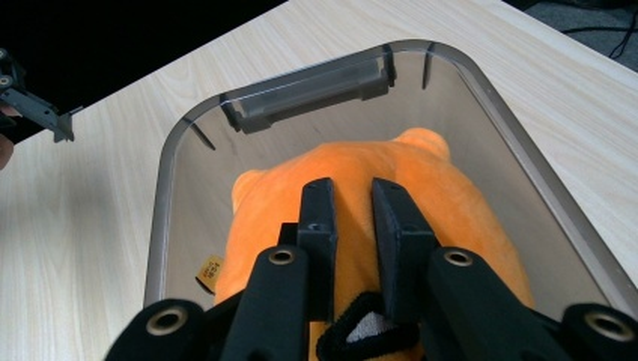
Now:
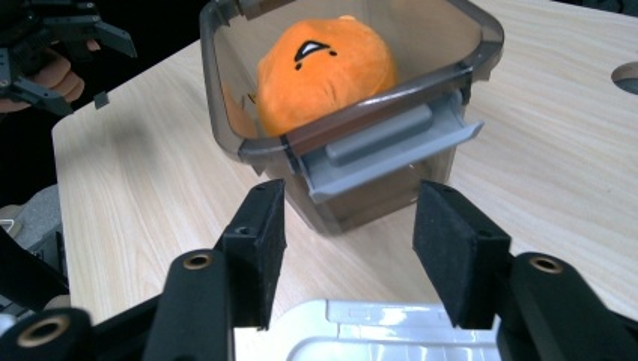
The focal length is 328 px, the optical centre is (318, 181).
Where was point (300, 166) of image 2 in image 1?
out of view
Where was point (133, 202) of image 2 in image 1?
[77, 336]
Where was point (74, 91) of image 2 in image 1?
[1, 160]
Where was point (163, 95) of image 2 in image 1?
[138, 141]
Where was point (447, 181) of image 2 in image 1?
out of view
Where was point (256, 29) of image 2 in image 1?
[258, 144]
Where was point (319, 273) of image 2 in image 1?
out of view
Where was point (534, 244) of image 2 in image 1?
out of view
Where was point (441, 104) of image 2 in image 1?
out of view
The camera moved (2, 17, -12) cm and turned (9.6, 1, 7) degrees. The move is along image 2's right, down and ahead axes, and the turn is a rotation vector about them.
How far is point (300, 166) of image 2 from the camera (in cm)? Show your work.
Match in image 1: out of view, so can't triangulate
Depth ≈ 16.6 cm
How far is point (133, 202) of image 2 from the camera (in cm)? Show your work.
Match in image 1: (77, 336)
Lens distortion: small
Without the rotation = (77, 336) rotated by (-9.6, -1, -7) degrees = (67, 446)
Disparity in y = 446 − 202 = 244 px
Pixels from centre = 446 − 181 = 265 px
Depth = (focal length × move down − pixels from centre × move ahead) / disparity = (328 × 17 − 265 × (-12)) / 244 = (5576 − (-3180)) / 244 = 8756 / 244 = 35.9 cm
